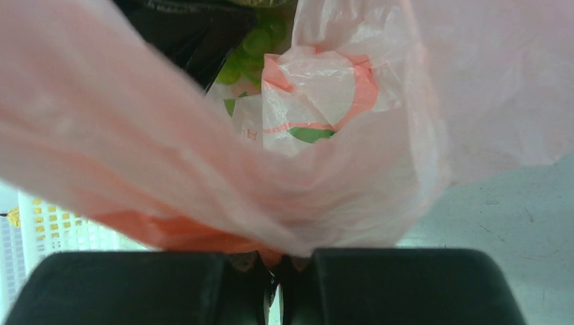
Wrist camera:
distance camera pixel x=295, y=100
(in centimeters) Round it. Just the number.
14
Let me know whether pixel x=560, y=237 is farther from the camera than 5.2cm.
yep
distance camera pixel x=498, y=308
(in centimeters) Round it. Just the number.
3
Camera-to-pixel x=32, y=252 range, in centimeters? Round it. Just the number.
32
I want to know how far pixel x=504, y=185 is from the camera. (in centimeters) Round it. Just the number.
14
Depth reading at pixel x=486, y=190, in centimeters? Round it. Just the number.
14
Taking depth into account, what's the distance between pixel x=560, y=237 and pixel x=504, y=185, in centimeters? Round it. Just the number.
3
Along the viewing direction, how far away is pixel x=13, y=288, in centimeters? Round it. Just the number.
47
